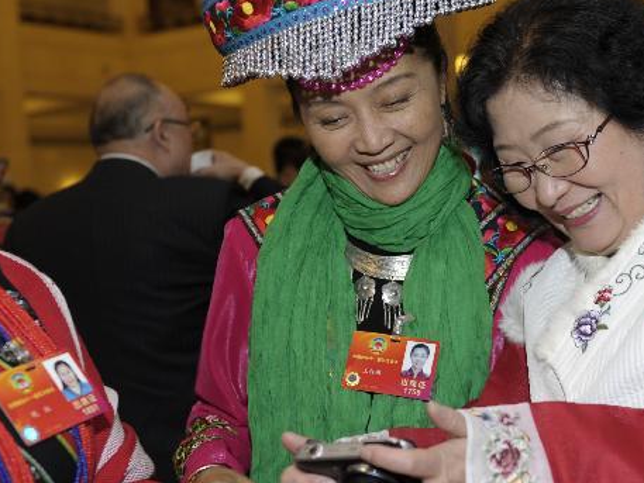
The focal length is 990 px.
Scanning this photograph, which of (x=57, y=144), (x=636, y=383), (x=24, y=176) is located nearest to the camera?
(x=636, y=383)

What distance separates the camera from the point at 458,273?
1.81 metres

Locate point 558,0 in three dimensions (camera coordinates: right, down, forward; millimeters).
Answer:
(370, -377, 1547)

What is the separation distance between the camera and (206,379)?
2.00 metres

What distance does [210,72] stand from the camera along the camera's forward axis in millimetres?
14576

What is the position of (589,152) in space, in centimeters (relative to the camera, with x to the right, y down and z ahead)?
(41, -13, 150)

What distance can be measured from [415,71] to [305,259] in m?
0.42

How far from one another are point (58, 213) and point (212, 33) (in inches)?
52.3

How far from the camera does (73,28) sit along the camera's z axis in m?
14.4

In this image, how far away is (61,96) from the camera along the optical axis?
13992 millimetres

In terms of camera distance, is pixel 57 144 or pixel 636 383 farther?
pixel 57 144

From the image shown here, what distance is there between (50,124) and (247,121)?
224 inches

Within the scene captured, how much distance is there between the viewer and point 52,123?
17677 millimetres

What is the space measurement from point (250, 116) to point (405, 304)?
38.7ft

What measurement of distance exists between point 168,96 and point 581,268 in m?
2.19

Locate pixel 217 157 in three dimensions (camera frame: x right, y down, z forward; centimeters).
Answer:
(-42, -34, 401)

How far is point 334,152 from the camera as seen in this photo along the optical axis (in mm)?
1833

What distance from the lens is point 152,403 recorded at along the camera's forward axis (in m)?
2.79

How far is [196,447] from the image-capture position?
6.23 feet

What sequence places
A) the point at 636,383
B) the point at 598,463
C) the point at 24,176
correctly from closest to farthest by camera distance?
the point at 598,463 < the point at 636,383 < the point at 24,176

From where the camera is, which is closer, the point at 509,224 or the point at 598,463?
the point at 598,463

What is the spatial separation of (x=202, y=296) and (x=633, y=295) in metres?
1.58

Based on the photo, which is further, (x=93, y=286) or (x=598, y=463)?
(x=93, y=286)
